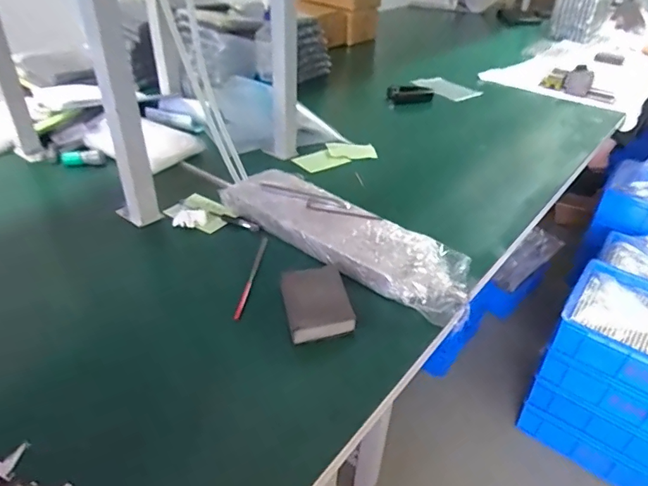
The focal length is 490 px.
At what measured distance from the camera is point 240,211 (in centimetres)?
69.7

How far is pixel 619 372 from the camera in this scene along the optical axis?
101.9 cm

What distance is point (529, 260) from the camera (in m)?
1.547

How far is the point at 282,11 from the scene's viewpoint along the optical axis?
74.2cm

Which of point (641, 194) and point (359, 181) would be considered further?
point (641, 194)

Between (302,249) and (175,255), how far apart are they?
19.0 centimetres

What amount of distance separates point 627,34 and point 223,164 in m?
1.745

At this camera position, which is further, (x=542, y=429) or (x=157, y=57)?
(x=542, y=429)

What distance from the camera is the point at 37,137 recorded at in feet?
2.539

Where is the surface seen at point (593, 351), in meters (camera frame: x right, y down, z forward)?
(0.593, 0.239, 1.038)

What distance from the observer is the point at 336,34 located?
1448 millimetres

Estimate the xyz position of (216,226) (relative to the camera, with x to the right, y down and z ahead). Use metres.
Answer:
(-0.149, -0.023, 0.691)

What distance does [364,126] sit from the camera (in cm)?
118.2

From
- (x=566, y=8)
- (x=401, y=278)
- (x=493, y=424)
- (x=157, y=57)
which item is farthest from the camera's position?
(x=566, y=8)

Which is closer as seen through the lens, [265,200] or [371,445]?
[265,200]

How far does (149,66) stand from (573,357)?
3.538 ft

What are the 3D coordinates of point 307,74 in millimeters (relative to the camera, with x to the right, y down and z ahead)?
(-40, -416, 1209)

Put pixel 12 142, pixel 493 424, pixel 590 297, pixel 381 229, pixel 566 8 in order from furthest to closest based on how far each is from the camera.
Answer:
pixel 566 8 → pixel 493 424 → pixel 590 297 → pixel 12 142 → pixel 381 229

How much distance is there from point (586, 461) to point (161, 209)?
1.146 m

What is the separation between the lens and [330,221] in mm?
649

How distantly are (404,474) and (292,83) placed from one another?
2.893 feet

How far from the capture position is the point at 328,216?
659mm

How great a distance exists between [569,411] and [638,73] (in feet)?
3.484
